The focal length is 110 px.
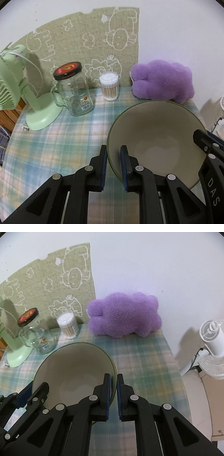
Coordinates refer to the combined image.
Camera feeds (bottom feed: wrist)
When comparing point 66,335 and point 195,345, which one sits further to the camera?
point 195,345

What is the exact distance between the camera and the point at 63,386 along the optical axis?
0.509 feet

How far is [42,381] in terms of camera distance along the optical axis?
0.428ft

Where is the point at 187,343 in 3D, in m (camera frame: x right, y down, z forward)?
(0.460, -0.011, 0.533)

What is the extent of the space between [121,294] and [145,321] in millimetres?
101

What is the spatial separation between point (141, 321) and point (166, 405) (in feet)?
0.822

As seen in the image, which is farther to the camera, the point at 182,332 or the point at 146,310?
the point at 182,332

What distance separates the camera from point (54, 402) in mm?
127

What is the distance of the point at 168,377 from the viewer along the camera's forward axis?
0.231 m

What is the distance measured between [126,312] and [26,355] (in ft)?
1.222

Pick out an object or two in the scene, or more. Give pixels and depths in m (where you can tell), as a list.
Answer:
- bowl [75, 366]: 0.167 m
- white floor fan [220, 349]

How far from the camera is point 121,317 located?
27.7cm

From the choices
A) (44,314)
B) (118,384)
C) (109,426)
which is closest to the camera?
(118,384)

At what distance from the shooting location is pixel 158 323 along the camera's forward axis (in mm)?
301

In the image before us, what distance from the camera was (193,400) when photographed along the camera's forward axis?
734mm

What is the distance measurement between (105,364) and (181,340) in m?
0.554

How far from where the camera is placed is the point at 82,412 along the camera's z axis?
0.193 feet

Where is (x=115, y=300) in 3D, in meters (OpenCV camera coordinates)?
(0.010, -0.121, 0.276)
